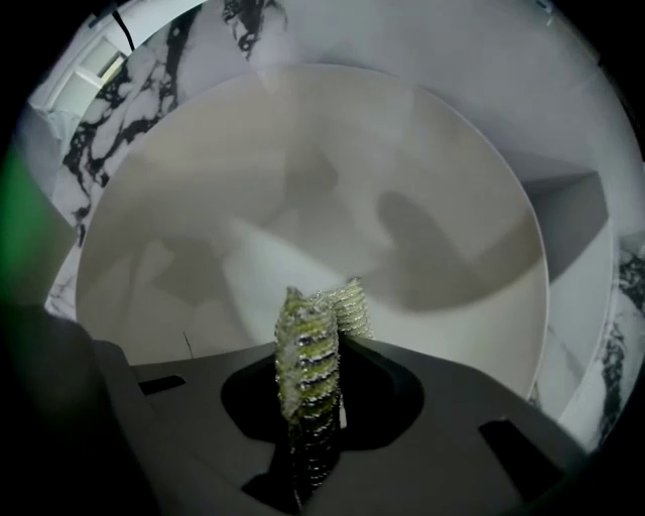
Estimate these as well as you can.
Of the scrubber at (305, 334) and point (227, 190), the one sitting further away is point (227, 190).
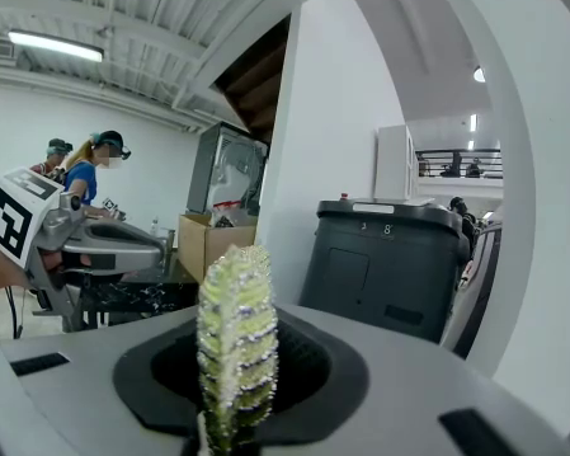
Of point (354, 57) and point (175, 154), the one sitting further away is point (175, 154).
